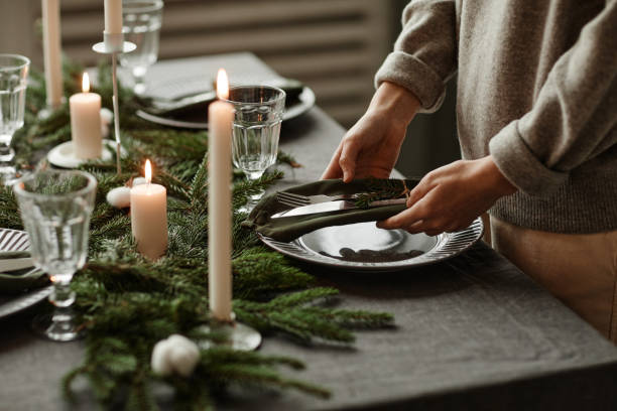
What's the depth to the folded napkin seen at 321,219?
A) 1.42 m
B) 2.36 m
A
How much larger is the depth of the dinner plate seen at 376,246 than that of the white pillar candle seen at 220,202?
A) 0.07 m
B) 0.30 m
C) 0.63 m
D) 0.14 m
B
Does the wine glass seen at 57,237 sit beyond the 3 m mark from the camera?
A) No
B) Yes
A
